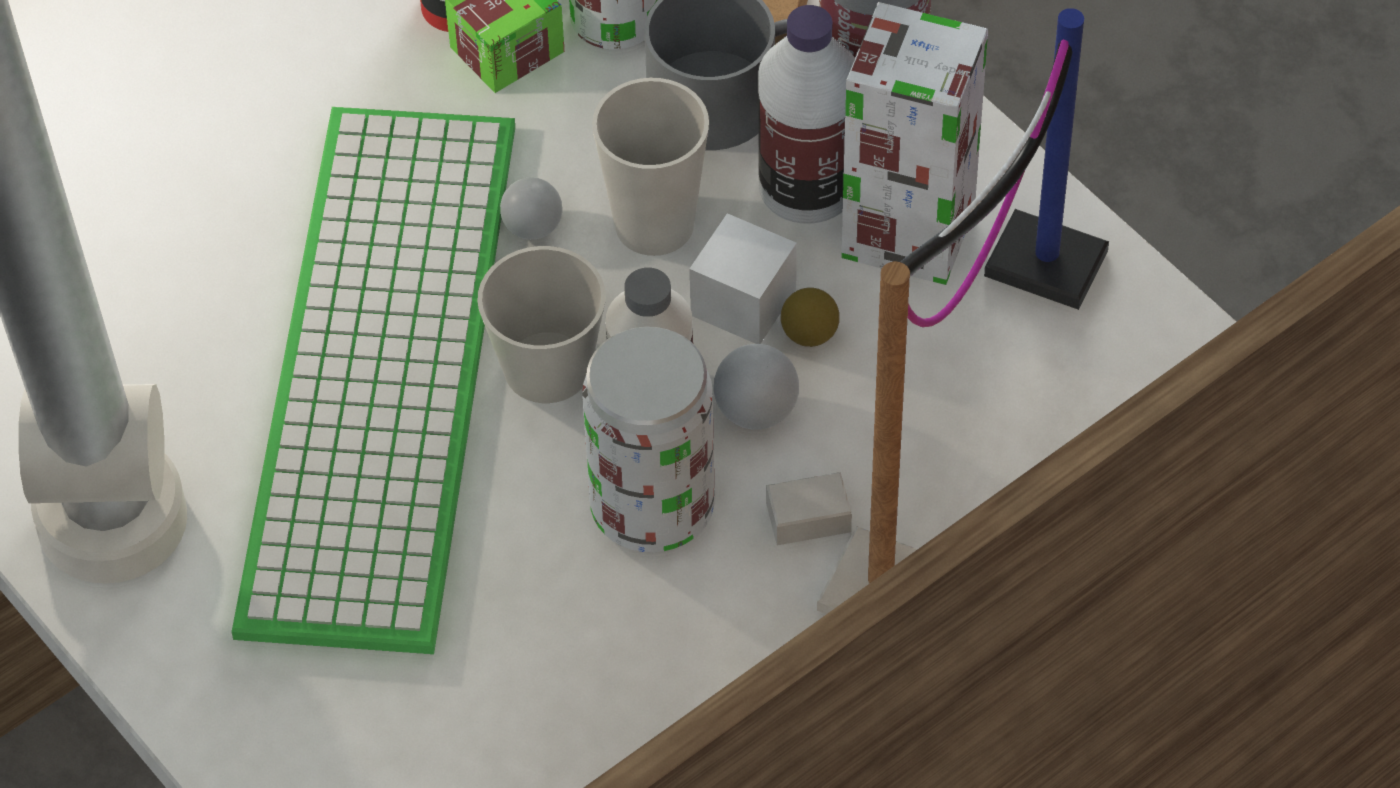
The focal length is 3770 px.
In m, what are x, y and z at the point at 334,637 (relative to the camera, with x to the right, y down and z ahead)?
(-0.233, 0.155, 2.408)

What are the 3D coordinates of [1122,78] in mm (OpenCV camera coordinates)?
(436, -325, 3893)

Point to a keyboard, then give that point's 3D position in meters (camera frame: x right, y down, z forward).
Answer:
[376, 384], at (-0.216, -0.006, 2.520)

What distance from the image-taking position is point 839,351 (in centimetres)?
254.7

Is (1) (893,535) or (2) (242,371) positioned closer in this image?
(1) (893,535)

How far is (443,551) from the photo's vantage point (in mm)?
2443

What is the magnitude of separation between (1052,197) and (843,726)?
2.172 ft

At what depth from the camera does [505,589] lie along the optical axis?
8.013 ft

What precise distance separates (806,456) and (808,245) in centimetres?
17.5

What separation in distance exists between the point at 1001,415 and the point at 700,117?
284 millimetres

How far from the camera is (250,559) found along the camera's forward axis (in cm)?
244.2

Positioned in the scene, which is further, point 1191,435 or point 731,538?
point 731,538

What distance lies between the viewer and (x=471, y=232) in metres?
2.588

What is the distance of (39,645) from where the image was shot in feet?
11.171

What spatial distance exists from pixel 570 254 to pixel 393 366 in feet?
0.469

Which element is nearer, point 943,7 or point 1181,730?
point 1181,730

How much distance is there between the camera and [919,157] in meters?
2.474

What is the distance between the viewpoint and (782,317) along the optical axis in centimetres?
253.3
